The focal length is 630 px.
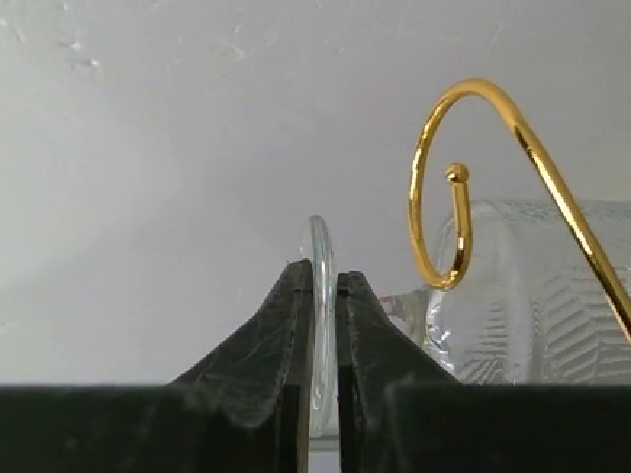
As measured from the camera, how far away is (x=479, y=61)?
0.364 metres

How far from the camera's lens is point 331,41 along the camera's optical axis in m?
0.346

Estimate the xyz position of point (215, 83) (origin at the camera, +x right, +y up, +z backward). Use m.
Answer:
(-0.059, 0.090, -0.369)

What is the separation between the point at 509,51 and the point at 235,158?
0.624 ft

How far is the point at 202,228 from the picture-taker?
0.502 metres

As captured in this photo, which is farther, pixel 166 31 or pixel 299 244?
pixel 299 244

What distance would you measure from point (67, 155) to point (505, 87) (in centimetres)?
28.7

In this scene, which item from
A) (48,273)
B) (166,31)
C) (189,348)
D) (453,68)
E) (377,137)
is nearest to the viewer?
(166,31)

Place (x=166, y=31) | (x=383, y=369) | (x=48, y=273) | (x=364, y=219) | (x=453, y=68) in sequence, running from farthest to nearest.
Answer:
(x=48, y=273) → (x=364, y=219) → (x=453, y=68) → (x=166, y=31) → (x=383, y=369)

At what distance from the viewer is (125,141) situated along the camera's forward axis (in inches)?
16.12

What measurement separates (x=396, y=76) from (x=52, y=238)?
0.998 ft

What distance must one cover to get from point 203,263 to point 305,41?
25.7cm

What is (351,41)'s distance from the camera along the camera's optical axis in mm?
346

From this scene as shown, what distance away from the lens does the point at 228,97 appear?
1.244 ft

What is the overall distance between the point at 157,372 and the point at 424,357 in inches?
27.98

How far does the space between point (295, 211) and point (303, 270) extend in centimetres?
35.2

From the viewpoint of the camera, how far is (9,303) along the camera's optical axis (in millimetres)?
595

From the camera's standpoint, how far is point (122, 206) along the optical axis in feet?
1.545

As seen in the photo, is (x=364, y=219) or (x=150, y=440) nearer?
(x=150, y=440)

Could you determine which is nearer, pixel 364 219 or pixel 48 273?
pixel 364 219

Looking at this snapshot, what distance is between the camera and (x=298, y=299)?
11.6 cm

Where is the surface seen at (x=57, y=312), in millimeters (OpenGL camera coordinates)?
(-248, -73, -615)

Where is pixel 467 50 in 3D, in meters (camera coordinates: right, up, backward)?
(0.088, 0.108, -0.356)
